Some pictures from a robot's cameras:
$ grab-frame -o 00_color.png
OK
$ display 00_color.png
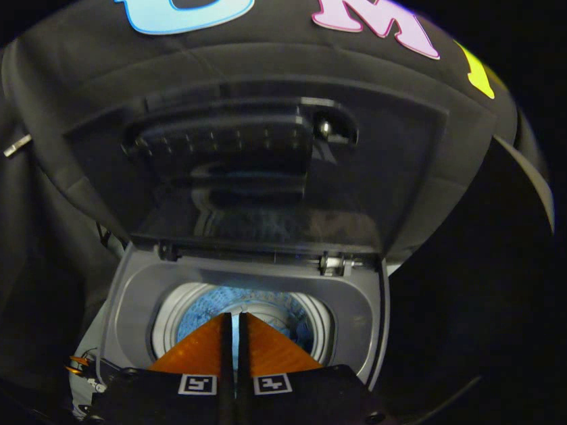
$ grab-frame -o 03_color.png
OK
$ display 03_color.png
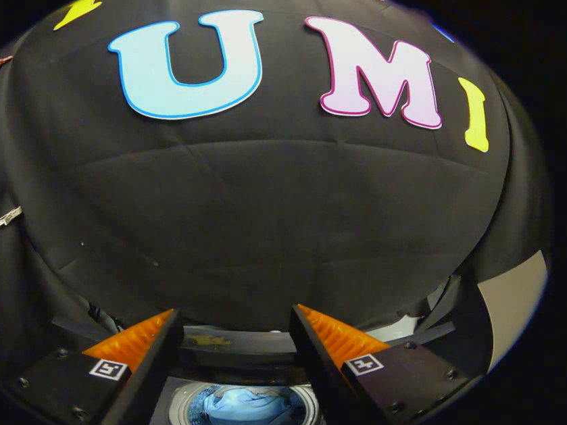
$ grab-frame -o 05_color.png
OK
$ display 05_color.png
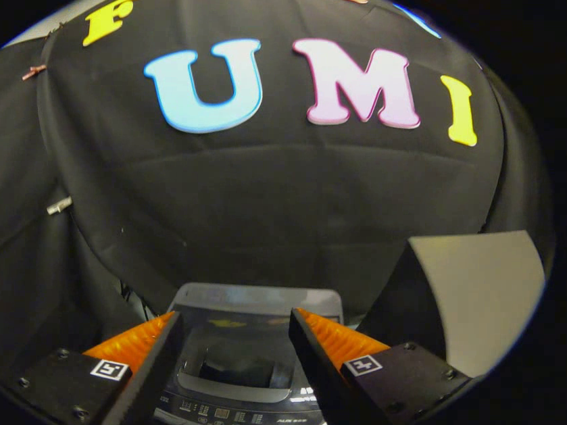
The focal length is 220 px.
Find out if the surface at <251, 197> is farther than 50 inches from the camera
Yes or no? no
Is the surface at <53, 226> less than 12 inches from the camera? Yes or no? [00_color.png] no
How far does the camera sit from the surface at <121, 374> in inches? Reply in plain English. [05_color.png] Around 1.7 inches.
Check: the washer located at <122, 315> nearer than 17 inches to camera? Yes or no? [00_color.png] yes
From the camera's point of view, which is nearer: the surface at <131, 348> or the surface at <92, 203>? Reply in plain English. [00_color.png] Looks like the surface at <131, 348>.
